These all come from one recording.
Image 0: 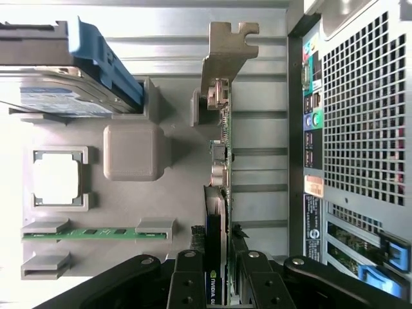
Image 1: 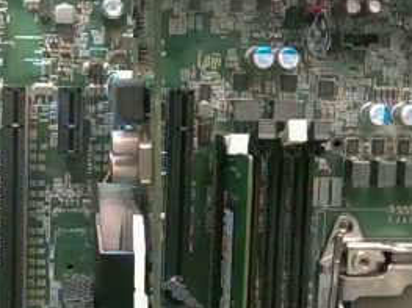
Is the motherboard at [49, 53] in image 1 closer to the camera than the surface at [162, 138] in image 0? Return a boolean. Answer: False
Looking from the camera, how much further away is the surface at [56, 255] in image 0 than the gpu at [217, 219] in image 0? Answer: 12.4 centimeters.
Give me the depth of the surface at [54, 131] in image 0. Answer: 26.0 centimeters.
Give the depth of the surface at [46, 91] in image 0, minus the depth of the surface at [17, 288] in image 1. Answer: -7.7 centimeters.
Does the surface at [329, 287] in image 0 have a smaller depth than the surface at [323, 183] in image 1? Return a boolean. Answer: True
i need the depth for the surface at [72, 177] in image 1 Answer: 23.1 centimeters.
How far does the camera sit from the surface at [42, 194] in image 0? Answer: 24.7 centimeters.
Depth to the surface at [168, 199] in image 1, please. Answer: 23.6 centimeters.
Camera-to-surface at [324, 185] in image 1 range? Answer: 25.3 centimeters.
